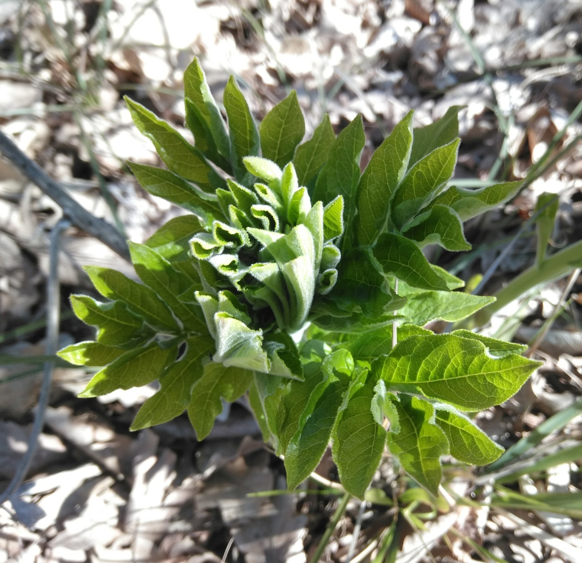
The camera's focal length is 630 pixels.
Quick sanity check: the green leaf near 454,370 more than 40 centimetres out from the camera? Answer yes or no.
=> No.
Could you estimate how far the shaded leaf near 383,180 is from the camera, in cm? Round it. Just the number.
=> 22
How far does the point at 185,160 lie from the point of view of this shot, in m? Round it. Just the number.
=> 0.24
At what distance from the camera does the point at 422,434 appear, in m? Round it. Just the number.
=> 0.20
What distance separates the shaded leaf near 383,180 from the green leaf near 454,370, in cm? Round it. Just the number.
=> 7
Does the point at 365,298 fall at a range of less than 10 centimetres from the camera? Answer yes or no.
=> No.
